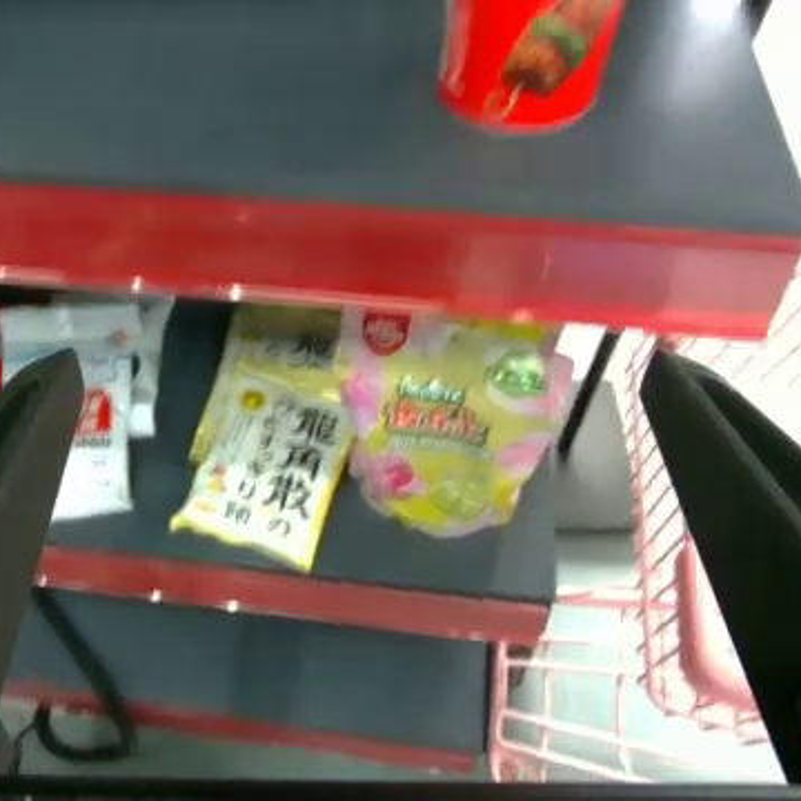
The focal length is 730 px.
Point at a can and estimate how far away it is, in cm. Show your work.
Pixel: (523, 45)
Endpoints: (441, 65), (604, 65)
Apparent span = 604 - 441 = 163 px
Actual span: about 6.0 cm
Distance = focal length * actual span / apparent span = 730 * 6.0 / 163 = 26.9 cm
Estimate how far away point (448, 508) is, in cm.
60.5
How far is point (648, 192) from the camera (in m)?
0.268
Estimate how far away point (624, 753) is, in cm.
96.2
